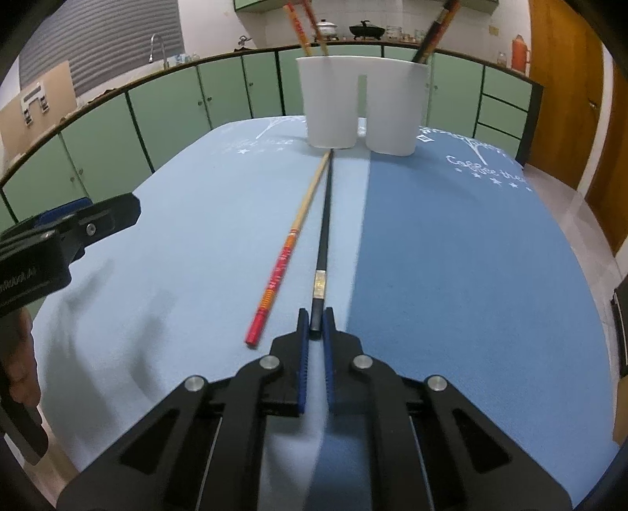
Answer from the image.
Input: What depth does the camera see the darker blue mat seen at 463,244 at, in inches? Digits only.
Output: 6.3
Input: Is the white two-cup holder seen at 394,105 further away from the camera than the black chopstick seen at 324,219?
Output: yes
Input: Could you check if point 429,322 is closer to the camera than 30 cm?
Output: yes
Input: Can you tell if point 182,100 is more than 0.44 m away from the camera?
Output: yes
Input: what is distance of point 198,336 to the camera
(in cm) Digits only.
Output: 12.4
